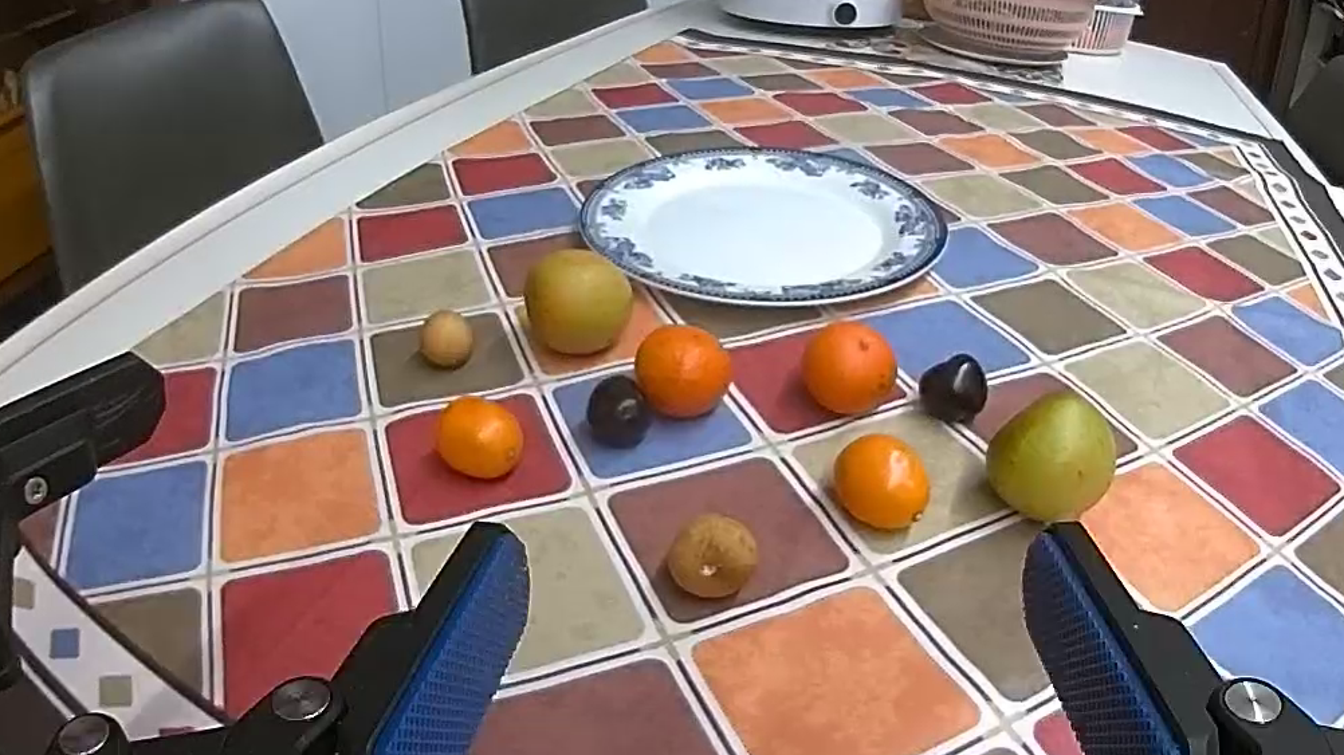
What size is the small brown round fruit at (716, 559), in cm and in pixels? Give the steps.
Real size: about 2.7 cm
Edge pixels: (676, 539), (750, 576)
Size in the image = sqrt((750 - 676)^2 + (576 - 539)^2) = 83 px
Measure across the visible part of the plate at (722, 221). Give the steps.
Real size: about 21.6 cm
Edge pixels: (581, 215), (944, 238)
Size in the image = sqrt((944 - 581)^2 + (238 - 215)^2) = 364 px
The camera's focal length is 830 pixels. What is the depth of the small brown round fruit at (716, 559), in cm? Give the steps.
Distance from the camera = focal length * real size / size in the image = 830 * 2.7 / 83 = 27.0 cm
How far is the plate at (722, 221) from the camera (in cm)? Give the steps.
Distance from the camera = focal length * real size / size in the image = 830 * 21.6 / 364 = 49.3 cm
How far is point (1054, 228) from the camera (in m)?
0.542
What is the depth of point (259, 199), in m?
0.520
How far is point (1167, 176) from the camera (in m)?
0.661
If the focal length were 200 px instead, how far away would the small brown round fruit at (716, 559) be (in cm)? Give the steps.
Distance from the camera = focal length * real size / size in the image = 200 * 2.7 / 83 = 6.5 cm
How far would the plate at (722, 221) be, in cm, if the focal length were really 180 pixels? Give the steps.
Distance from the camera = focal length * real size / size in the image = 180 * 21.6 / 364 = 10.7 cm
